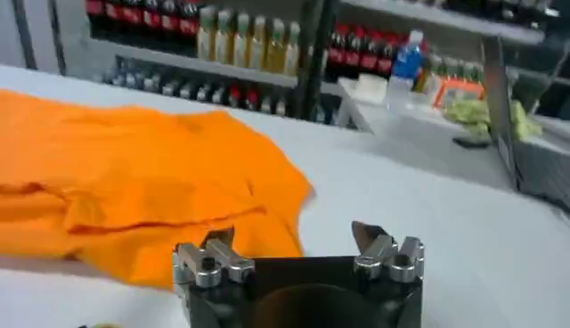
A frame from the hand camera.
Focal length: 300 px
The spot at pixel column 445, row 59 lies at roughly 49.9 inches from the camera.
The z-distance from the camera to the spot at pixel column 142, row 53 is 46.3 inches.
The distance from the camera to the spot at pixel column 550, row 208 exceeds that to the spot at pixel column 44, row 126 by 3.2 inches.
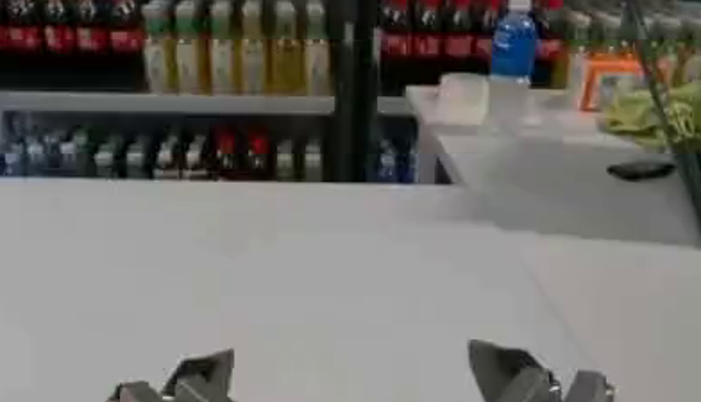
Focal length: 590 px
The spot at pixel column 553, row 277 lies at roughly 20.4 inches from the camera.
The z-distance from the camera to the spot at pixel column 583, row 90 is 43.3 inches.
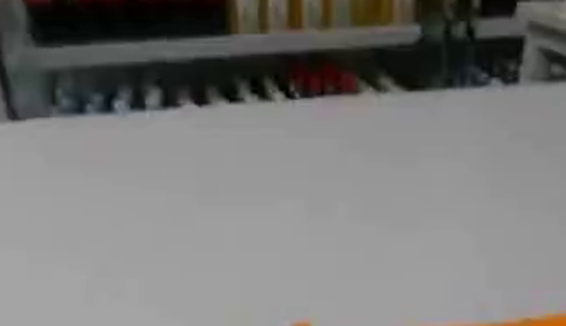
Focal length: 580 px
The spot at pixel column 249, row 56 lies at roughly 61.1 inches from the camera.
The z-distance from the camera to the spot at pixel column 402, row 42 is 58.9 inches.
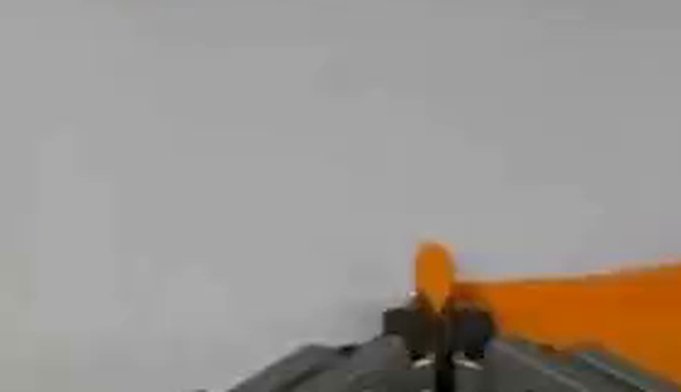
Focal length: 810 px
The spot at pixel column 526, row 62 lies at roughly 14.4 inches from the camera.
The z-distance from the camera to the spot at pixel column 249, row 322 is 9.4 inches.
